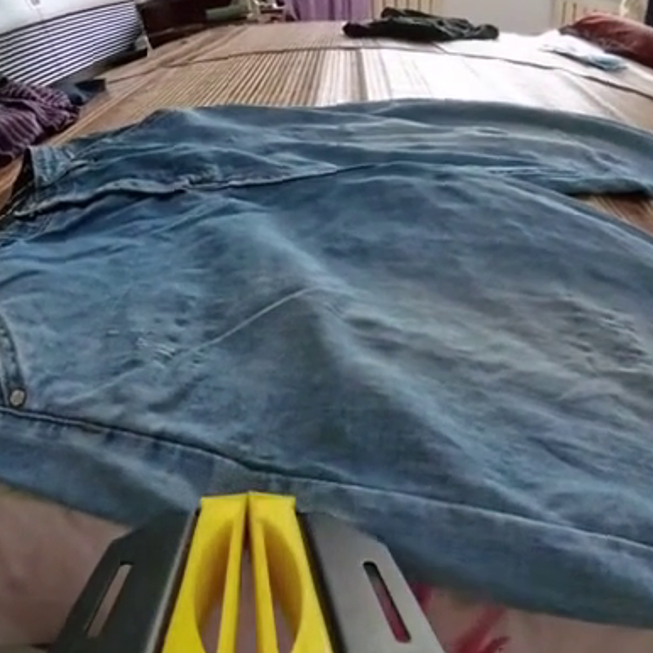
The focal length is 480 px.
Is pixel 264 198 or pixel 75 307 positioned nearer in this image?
pixel 75 307

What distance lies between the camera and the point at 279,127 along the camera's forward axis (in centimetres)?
77.3

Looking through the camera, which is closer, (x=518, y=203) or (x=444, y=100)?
(x=518, y=203)

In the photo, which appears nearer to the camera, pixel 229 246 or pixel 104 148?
pixel 229 246

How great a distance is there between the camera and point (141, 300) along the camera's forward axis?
398 mm

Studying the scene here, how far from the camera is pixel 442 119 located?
0.825 metres

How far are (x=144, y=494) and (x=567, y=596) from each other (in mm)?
257

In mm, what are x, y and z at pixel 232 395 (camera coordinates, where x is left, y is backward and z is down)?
(61, -309, 43)

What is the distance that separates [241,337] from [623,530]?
287 millimetres

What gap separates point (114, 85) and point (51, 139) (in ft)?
1.897

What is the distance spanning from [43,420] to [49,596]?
14.9 cm

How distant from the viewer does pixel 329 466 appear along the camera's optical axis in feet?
0.881

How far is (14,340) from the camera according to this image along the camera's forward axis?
333 mm

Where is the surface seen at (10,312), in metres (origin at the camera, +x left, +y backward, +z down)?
(0.268, -0.366, -0.030)

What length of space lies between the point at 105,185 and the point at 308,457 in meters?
0.473

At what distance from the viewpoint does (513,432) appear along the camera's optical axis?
0.299 m

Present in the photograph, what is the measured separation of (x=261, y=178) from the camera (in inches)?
22.80

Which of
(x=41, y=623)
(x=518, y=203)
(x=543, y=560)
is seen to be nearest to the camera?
(x=543, y=560)

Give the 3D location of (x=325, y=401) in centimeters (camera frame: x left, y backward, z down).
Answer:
(0.0, -30.3, 4.7)

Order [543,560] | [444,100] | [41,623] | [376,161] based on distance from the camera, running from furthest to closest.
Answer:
[444,100] > [376,161] > [41,623] > [543,560]

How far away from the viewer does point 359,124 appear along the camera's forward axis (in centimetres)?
78.0

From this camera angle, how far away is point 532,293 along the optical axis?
41.1cm

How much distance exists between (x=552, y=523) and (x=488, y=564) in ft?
0.154
